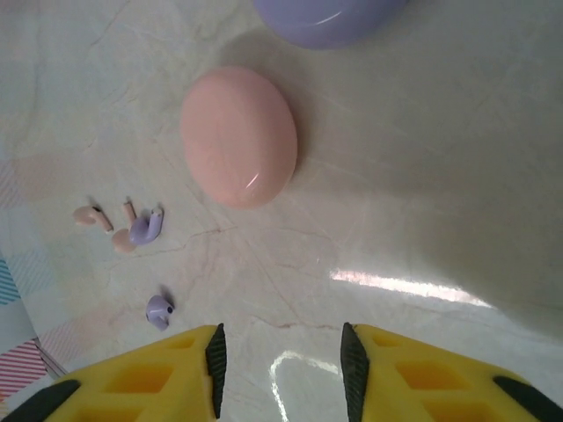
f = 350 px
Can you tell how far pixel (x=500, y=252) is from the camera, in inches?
Approximately 3.5 inches
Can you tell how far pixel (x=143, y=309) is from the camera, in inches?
Approximately 10.2 inches
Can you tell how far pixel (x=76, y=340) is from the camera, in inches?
Approximately 17.5 inches
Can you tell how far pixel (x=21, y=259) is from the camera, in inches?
Approximately 20.0 inches
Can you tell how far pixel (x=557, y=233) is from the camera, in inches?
Approximately 3.2 inches
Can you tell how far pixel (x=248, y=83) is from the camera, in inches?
Approximately 4.3 inches
